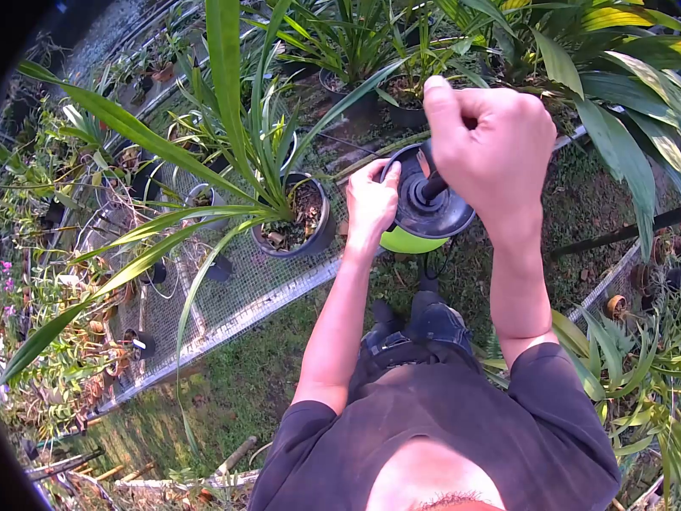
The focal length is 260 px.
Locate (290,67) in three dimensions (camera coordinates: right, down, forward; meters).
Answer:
(-0.221, -0.752, 0.840)

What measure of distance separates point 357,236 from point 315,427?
0.249 m

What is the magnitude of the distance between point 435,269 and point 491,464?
1237 mm

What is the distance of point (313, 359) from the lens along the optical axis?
1.230ft

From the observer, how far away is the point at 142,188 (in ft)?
1.869

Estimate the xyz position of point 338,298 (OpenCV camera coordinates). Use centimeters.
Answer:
(-0.3, 5.9, 35.4)

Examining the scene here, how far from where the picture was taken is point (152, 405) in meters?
1.393

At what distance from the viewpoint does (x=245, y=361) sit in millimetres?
1476

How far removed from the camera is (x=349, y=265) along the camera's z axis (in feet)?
1.138

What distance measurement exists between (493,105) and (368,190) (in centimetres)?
23.2

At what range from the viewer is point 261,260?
0.814m

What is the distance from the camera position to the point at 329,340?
359 mm

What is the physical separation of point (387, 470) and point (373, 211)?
29.6 centimetres

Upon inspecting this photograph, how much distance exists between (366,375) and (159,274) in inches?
33.67

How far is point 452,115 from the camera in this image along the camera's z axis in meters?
0.126

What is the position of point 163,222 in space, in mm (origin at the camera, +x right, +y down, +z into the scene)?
(-200, -37, 244)

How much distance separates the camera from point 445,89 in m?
0.127
